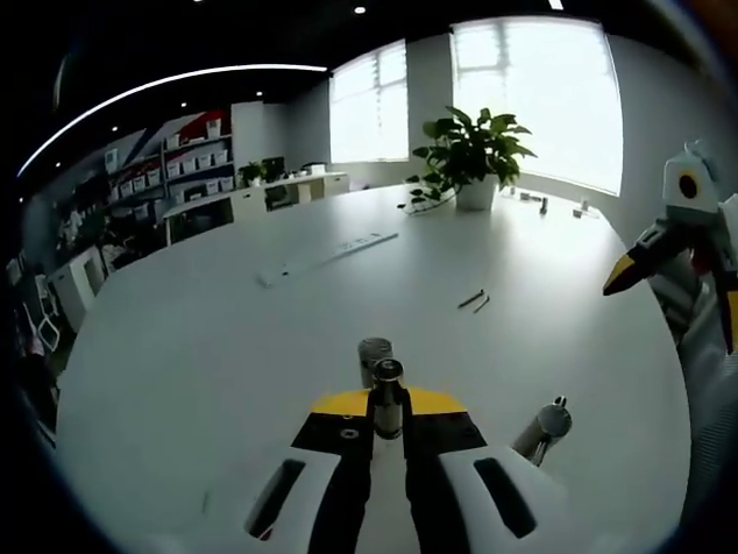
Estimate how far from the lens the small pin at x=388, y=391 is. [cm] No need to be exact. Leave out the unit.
10
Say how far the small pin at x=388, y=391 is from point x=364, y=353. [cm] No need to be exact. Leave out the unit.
3
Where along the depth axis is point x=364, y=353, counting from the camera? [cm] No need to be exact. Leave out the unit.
13
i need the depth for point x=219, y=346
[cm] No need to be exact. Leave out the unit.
23
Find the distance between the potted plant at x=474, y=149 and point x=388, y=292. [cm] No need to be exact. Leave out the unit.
62
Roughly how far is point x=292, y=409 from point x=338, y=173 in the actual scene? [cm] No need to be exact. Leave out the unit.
329
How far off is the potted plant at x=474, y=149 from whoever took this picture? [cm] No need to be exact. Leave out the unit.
65
